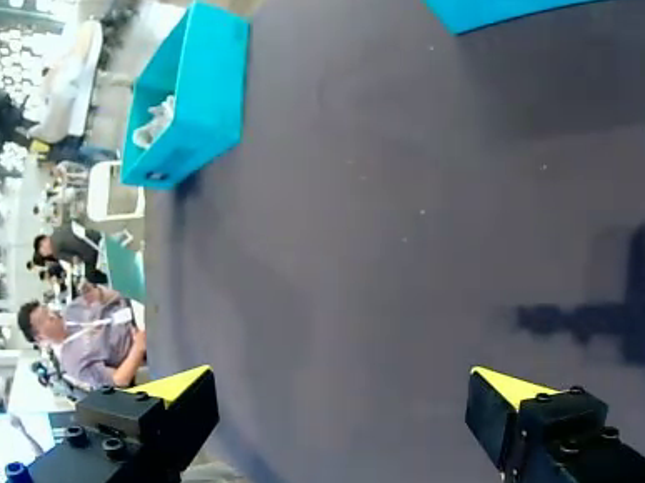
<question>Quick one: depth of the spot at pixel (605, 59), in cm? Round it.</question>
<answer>21 centimeters</answer>
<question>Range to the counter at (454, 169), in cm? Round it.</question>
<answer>33 centimeters</answer>
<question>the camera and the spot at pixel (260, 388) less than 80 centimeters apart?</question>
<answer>Yes</answer>
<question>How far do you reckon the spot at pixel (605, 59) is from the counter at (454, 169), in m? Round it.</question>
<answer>0.20 meters</answer>
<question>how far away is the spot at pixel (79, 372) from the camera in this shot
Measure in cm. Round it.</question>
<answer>142 centimeters</answer>
